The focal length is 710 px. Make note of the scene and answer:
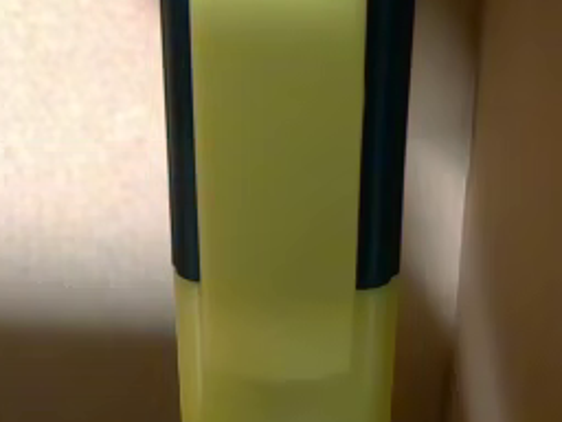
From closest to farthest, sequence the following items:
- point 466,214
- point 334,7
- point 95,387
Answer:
point 334,7 → point 466,214 → point 95,387

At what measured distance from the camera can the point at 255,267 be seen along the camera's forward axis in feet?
0.239

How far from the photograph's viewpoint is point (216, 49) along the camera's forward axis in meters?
0.069

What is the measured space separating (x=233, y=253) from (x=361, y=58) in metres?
0.023

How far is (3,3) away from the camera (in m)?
0.154

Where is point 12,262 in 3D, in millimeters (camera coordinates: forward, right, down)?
(166, -63, 12)

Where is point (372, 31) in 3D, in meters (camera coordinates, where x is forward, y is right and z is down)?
(0.068, 0.009, -0.017)

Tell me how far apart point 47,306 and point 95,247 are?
0.020 metres

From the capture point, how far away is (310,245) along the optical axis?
2.84 inches

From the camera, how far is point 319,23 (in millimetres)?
68

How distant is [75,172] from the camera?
160 mm

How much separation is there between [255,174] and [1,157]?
0.108 meters

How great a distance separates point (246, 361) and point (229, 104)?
27 millimetres

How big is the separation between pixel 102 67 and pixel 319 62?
0.317 ft

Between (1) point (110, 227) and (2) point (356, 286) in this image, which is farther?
(1) point (110, 227)

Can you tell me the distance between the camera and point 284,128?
0.070m

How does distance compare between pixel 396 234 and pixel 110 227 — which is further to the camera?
pixel 110 227

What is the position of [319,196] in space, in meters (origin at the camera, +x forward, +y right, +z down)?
(0.071, 0.004, -0.001)

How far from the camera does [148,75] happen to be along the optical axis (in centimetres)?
15.4

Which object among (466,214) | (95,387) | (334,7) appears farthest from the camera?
(95,387)

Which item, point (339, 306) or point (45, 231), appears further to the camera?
point (45, 231)

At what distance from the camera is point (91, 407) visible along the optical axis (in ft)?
0.565
